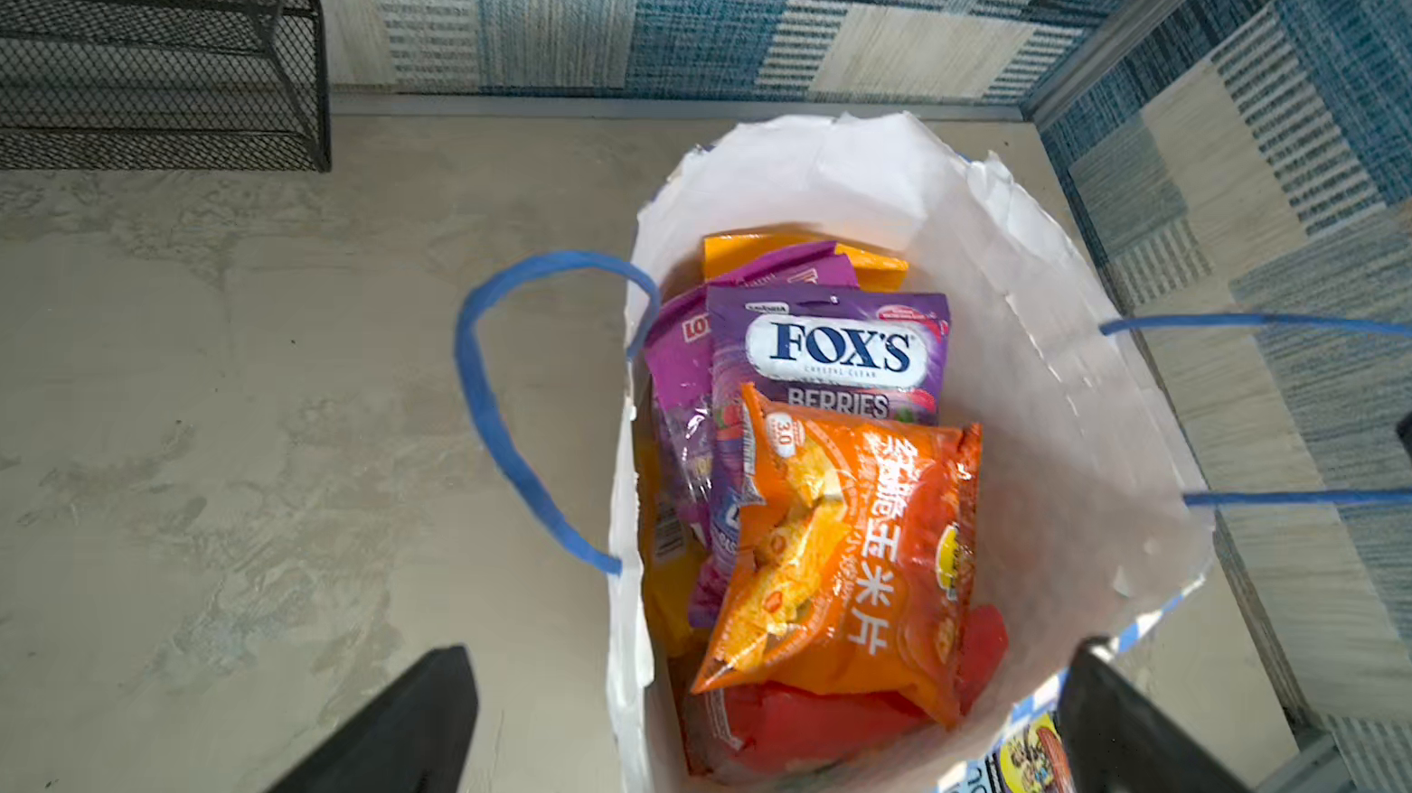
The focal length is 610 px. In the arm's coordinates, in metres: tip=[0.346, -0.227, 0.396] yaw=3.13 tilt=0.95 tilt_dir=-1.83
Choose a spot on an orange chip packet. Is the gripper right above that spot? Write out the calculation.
Orange chip packet: pixel (847, 598)
Where the gripper would land: (629, 665)
Gap right in the picture ≈ 0.095 m
Gap up in the picture ≈ 0.023 m
Picture right, in the arm's axes = (cos(yaw), sin(yaw)) = (cos(3.13), sin(3.13)) = (-1.000, 0.012)
Picture up, in the arm's axes = (-sin(yaw), cos(yaw)) = (-0.012, -1.000)
Move = gap right · picture right + gap up · picture up = 0.095 · (-1.000, 0.012) + 0.023 · (-0.012, -1.000) = (-0.095, -0.022) m
Target = tip + move = (0.346, -0.227) + (-0.095, -0.022) = (0.251, -0.249) m
Distance to move = √((-0.095)² + (-0.022)²) = 0.098 m
Lined up (within 0.02 m)? 0.098 ≥ 0.02, so no
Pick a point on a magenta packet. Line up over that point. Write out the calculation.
Magenta packet: pixel (679, 342)
Where the gripper would land: (629, 665)
Gap right in the picture ≈ 0.022 m
Gap up in the picture ≈ 0.144 m
Picture right, in the arm's axes = (cos(yaw), sin(yaw)) = (cos(3.13), sin(3.13)) = (-1.000, 0.012)
Picture up, in the arm's axes = (-sin(yaw), cos(yaw)) = (-0.012, -1.000)
Move = gap right · picture right + gap up · picture up = 0.022 · (-1.000, 0.012) + 0.144 · (-0.012, -1.000) = (-0.024, -0.144) m
Target = tip + move = (0.346, -0.227) + (-0.024, -0.144) = (0.322, -0.371) m
Distance to move = √((-0.024)² + (-0.144)²) = 0.146 m
Lined up before the move (within 0.02 m)? 0.146 ≥ 0.02, so no
